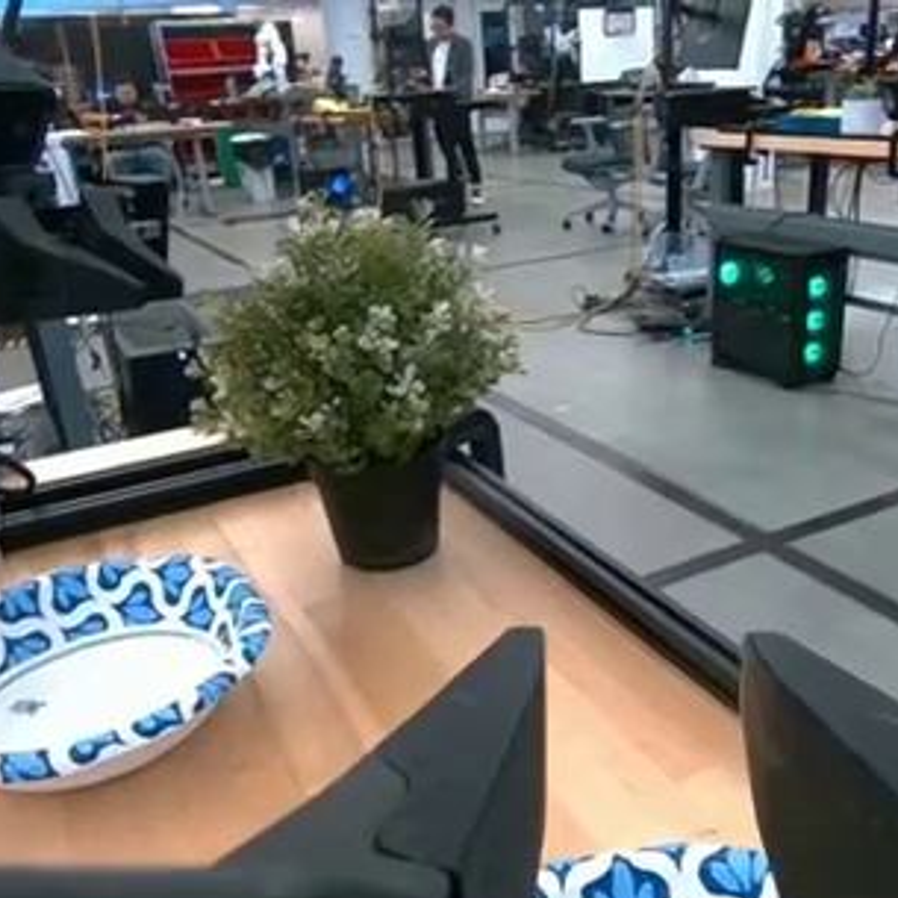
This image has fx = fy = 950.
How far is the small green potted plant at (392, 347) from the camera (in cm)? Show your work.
True span ~ 15.2 cm
Opposite edges: (301, 461), (463, 259)
Apparent span = sqrt((463 - 301)**2 + (461 - 259)**2) = 259 px
Depth = focal length * true span / apparent span = 950 * 15.2 / 259 = 55.8 cm
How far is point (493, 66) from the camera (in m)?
5.390
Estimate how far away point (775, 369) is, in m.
3.825
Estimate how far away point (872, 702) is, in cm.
8.8
